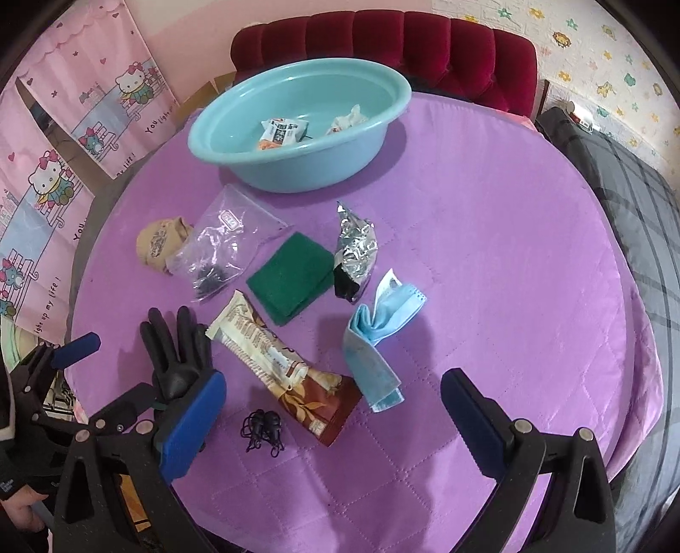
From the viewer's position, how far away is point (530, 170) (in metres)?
0.251

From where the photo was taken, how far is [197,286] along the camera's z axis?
23.9cm

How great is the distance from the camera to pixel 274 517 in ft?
0.542

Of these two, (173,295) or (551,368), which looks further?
(173,295)

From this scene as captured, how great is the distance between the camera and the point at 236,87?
0.279 m

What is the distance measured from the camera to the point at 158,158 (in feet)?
1.271

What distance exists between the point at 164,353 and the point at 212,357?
0.049 metres

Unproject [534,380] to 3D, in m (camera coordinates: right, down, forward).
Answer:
(0.174, 0.075, 0.171)

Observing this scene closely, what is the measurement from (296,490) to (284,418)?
0.220ft

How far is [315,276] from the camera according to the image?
9.17 inches

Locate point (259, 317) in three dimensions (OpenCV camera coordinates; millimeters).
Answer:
(-72, 21, 237)

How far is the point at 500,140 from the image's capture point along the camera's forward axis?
0.281 meters

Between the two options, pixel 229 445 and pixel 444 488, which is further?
pixel 229 445

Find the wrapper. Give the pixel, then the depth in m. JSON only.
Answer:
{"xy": [276, 362], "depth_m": 0.191}

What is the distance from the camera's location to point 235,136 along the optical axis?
1.013ft

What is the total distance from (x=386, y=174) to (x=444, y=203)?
0.256 ft

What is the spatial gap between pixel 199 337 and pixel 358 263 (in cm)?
16.7

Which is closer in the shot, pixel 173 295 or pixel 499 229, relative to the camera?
pixel 499 229
